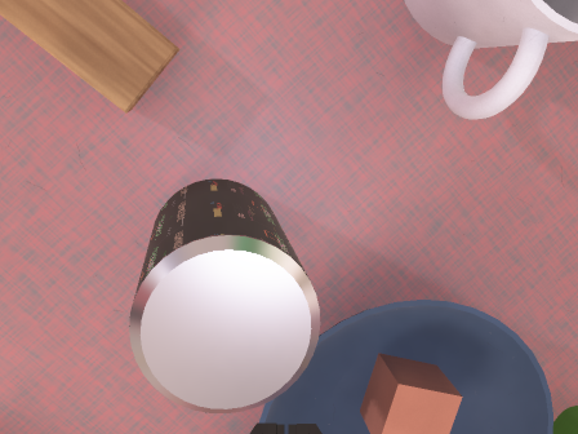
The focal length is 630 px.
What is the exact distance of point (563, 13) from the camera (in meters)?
0.295

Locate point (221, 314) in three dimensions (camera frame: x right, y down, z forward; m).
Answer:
(-0.023, 0.033, 0.215)

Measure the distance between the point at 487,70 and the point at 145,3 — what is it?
0.587ft

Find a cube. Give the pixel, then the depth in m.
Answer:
[409,406], 0.326 m

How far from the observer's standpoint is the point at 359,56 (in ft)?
1.059

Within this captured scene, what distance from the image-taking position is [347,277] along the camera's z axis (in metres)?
0.349

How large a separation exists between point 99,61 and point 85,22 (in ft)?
0.056

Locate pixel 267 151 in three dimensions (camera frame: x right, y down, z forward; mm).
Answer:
(-11, -34, 327)

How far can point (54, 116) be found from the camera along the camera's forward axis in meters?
0.309

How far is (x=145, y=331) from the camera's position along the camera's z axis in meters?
0.212

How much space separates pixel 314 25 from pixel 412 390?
19.2 centimetres

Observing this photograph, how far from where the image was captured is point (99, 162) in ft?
1.039

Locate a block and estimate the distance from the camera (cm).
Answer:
[62,8], 27.3 cm

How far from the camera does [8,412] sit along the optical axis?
33.9 centimetres

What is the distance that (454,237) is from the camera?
1.159 feet

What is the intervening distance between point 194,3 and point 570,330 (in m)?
0.285

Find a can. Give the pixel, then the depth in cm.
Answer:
(222,301), 21.4 cm
